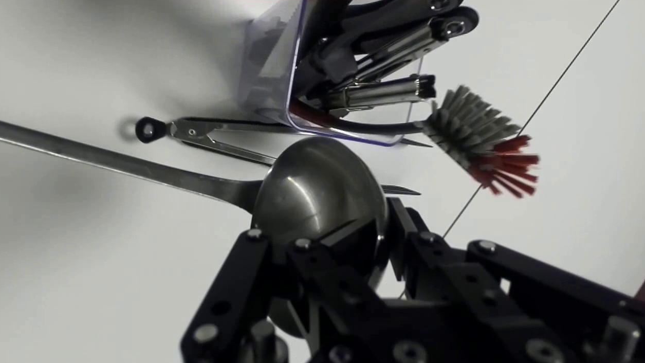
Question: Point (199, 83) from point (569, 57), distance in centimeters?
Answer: Straight-line distance, point (199, 83) to point (569, 57): 61.0 centimetres.

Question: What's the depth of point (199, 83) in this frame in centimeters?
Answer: Point (199, 83) sits 35.6 centimetres from the camera.

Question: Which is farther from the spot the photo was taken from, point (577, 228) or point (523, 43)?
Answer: Comparing point (577, 228) with point (523, 43), the object at greater depth is point (577, 228).

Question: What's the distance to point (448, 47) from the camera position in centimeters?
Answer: Relative to the camera, point (448, 47) sits at a depth of 48.6 centimetres.

